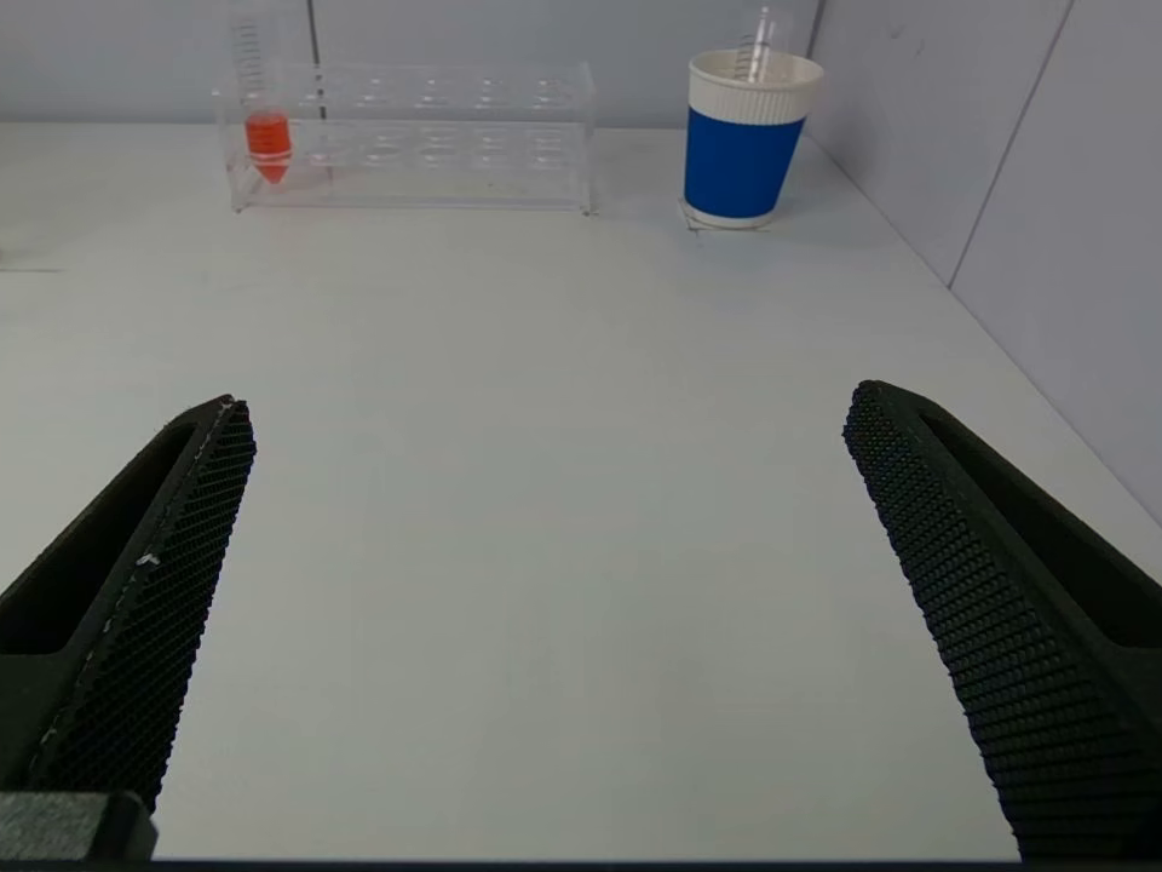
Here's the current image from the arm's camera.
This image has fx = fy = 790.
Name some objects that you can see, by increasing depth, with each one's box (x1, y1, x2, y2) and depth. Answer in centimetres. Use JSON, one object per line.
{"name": "blue paper cup", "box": [684, 50, 823, 229], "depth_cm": 45.7}
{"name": "clear plastic tube", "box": [226, 0, 293, 184], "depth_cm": 50.5}
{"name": "clear test tube rack", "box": [217, 0, 594, 214], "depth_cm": 59.2}

